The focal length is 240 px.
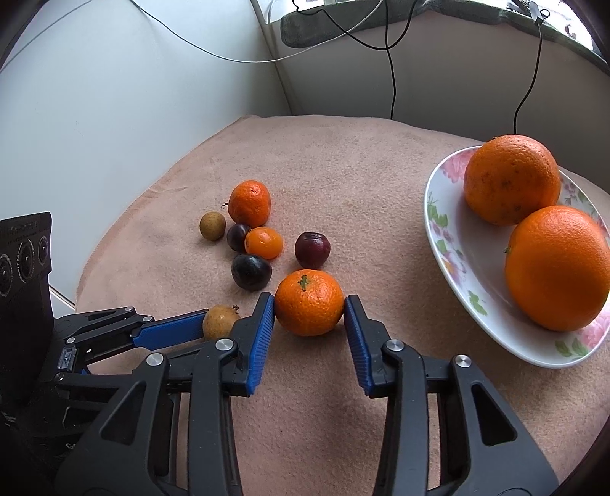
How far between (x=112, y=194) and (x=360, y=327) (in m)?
0.38

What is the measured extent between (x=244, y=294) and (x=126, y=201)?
294mm

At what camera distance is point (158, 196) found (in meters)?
0.30

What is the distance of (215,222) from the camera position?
197 millimetres

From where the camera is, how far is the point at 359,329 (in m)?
0.09

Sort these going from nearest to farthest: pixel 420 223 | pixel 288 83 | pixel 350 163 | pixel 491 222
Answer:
pixel 491 222, pixel 420 223, pixel 350 163, pixel 288 83

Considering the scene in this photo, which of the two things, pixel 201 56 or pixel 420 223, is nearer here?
pixel 420 223

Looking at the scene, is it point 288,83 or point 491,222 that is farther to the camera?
point 288,83

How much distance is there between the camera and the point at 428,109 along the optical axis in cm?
32.1

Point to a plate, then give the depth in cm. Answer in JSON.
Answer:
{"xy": [450, 244], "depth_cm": 11.4}

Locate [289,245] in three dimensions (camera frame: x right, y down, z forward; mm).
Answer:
(-13, 3, 178)

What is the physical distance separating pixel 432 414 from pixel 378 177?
187mm

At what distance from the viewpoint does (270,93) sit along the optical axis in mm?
452

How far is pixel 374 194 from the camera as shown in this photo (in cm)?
18.3

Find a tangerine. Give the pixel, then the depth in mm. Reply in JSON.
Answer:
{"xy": [309, 302], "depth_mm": 107}

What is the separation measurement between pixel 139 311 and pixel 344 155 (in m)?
0.25

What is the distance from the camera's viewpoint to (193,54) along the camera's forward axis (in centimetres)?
27.6

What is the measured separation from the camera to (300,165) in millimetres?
243

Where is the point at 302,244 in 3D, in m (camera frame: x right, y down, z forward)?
(-0.002, 0.003, 0.152)
